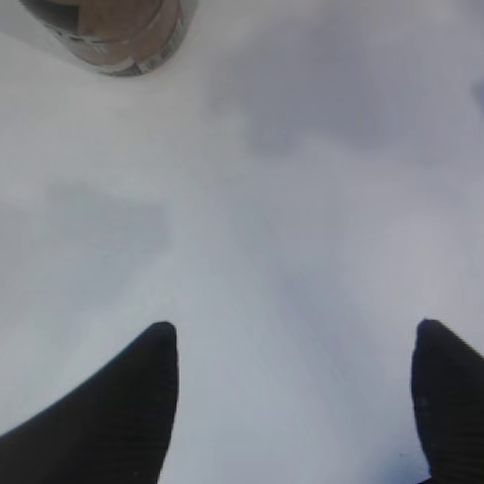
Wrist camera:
Compared with the jaws, is the bottle on the left or the right?
A) left B) right
Answer: A
Along the tool's pointing axis, how far past the tip is the bottle?
A) 6 centimeters B) 11 centimeters
Answer: B
